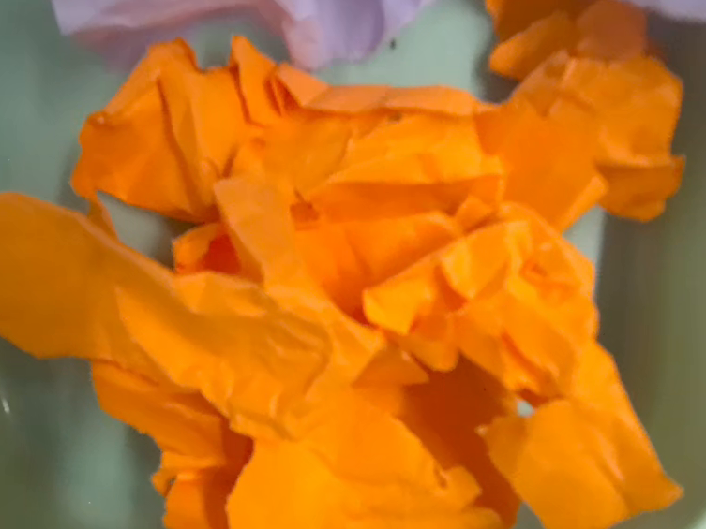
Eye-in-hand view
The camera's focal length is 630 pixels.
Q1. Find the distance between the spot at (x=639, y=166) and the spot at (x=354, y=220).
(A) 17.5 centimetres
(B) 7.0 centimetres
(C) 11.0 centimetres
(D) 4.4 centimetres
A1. D

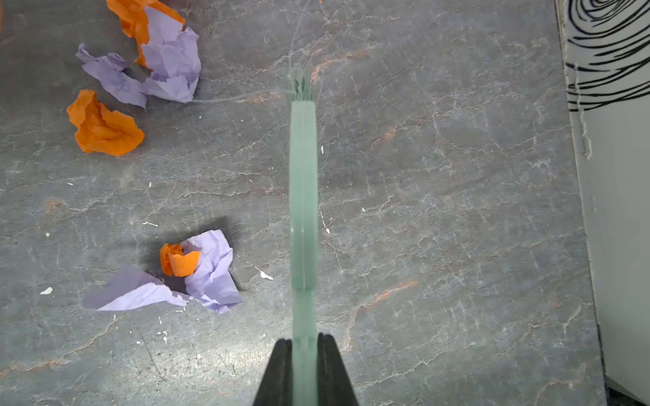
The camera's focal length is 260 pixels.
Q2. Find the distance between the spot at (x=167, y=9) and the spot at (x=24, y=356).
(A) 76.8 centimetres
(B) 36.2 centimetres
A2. B

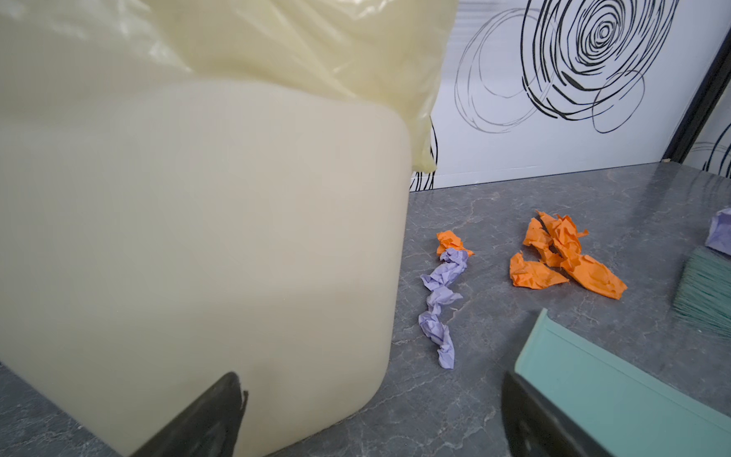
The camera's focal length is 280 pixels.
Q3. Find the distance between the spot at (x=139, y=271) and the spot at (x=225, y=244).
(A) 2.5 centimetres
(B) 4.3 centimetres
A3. A

